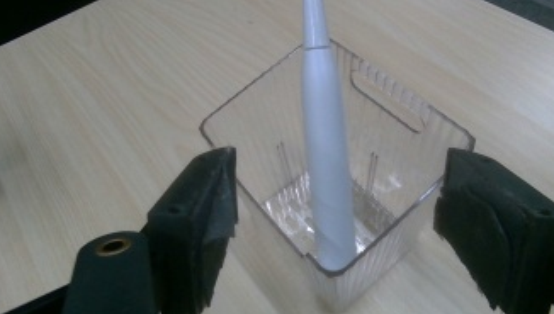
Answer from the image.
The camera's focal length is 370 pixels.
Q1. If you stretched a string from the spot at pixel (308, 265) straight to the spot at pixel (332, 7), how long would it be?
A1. I'd say 13.1 inches.

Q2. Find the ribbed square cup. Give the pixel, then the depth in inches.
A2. (405, 148), 8.1 inches

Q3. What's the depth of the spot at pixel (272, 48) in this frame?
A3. Maybe 15.3 inches.

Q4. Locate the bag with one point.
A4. I can't find the bag in this picture.

